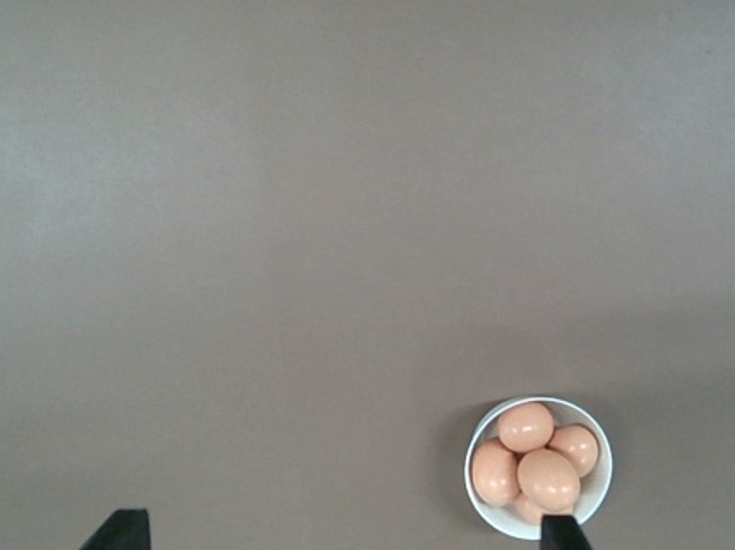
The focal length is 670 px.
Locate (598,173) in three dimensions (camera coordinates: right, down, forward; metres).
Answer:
(0.192, -0.084, 0.544)

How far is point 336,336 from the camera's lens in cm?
55.8

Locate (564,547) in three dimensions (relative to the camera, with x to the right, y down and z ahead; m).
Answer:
(0.039, 0.053, 0.127)

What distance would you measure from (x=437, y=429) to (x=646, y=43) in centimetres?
36.4

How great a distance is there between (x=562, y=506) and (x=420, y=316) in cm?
18.6

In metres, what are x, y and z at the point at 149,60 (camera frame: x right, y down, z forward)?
(-0.174, -0.172, 0.539)

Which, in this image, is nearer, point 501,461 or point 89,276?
point 501,461

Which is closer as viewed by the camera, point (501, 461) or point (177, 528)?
point (501, 461)

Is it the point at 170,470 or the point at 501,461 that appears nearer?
the point at 501,461

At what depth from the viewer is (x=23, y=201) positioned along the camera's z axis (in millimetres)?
551

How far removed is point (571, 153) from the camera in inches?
21.35

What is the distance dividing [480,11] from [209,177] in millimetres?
257

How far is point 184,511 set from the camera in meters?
0.572

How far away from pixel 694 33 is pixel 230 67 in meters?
0.379

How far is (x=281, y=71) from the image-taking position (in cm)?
53.9

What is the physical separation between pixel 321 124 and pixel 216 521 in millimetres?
350

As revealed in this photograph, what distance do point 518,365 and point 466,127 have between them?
204 millimetres

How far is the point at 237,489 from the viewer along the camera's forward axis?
570 mm

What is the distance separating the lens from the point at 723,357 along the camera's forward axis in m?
0.556

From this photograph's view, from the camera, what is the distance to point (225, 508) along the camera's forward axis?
0.572 metres

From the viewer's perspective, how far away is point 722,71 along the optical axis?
0.535 meters
